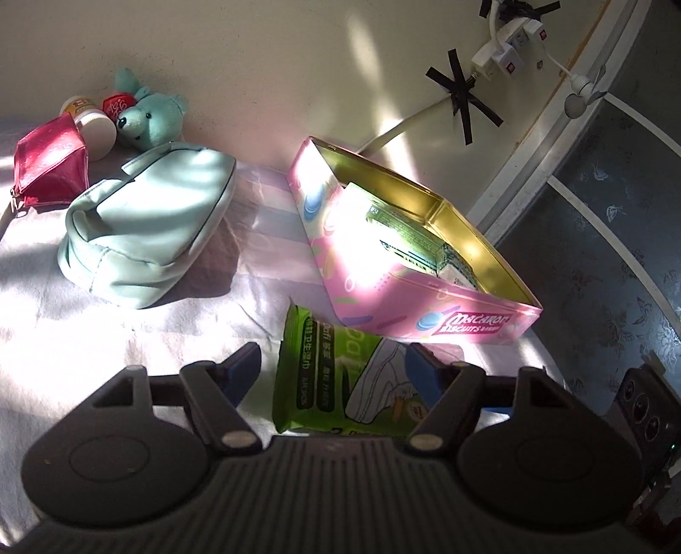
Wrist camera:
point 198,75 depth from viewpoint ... 31.4 centimetres
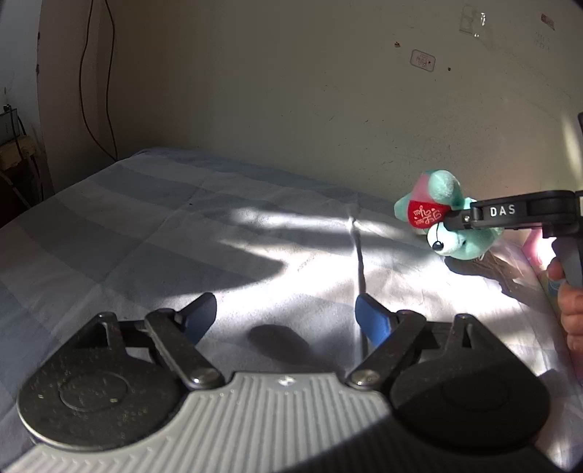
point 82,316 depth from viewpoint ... 15.0 centimetres
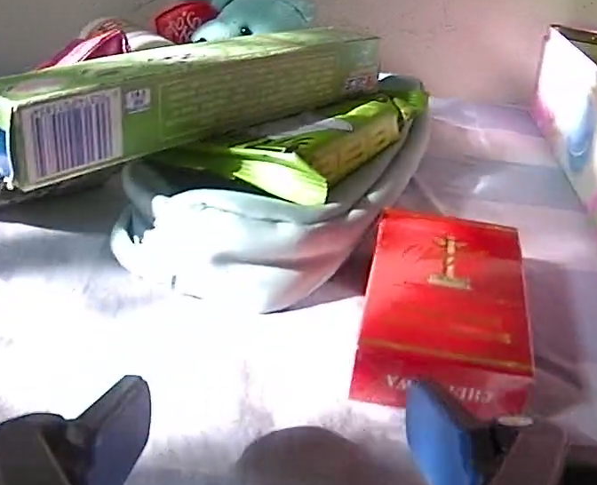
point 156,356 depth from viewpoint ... 21.2 centimetres
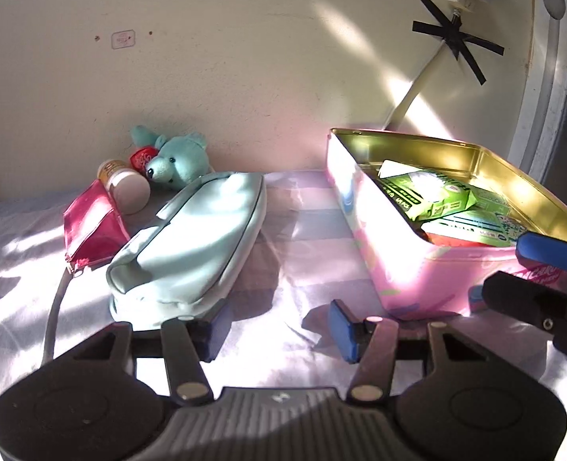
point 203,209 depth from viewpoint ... 30.2 centimetres
